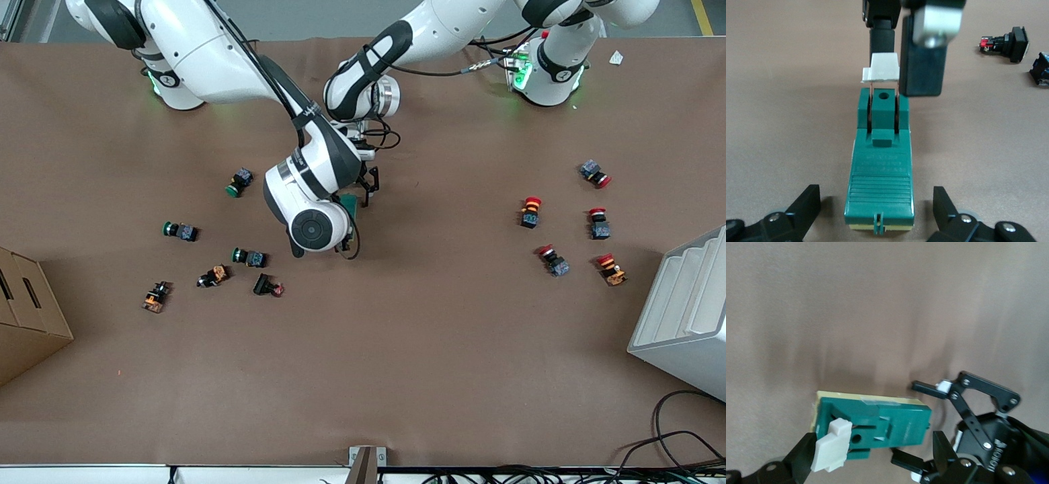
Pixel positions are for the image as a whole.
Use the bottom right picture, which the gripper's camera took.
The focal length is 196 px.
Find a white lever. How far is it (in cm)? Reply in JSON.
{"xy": [833, 444], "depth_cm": 13.8}
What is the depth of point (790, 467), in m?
0.111
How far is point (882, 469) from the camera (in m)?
0.245
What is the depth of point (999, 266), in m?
0.248
